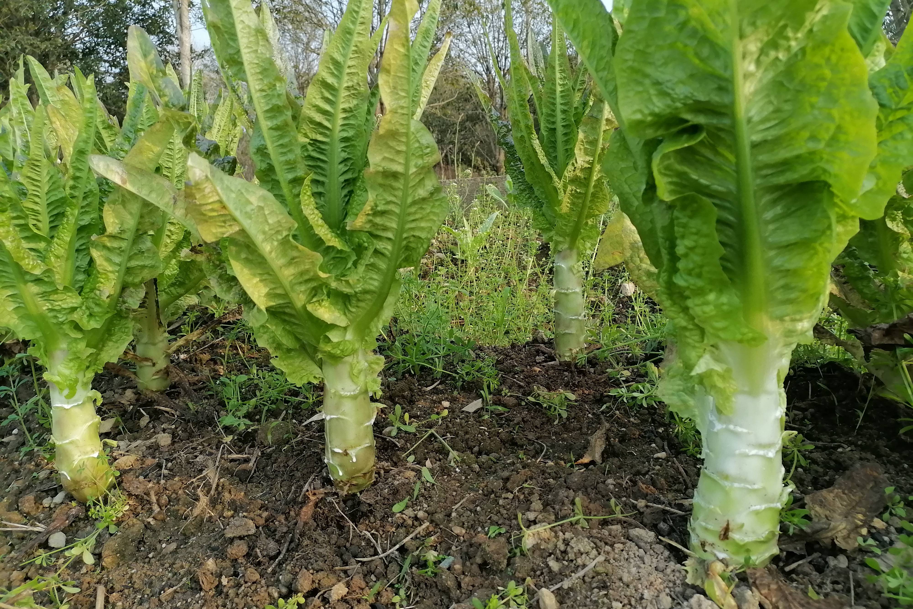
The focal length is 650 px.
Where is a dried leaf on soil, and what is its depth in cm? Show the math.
Pixel: (847, 506)
Edges: (816, 538), (881, 468)
Span in the image = √((881 − 816)² + (538 − 468)²) = 96 px
Actual span ≈ 7.4 cm
Depth = focal length × actual span ÷ span in the image = 650 × 7.4 ÷ 96 = 50.1 cm
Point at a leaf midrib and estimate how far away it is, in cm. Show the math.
Pixel: (404, 202)
Edges: (365, 328), (406, 35)
Span in the image = √((406 − 365)² + (328 − 35)²) = 296 px
Actual span ≈ 25.0 cm
Depth = focal length × actual span ÷ span in the image = 650 × 25.0 ÷ 296 = 54.9 cm
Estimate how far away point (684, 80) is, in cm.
37.6
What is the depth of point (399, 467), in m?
0.634
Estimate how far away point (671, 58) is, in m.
0.371
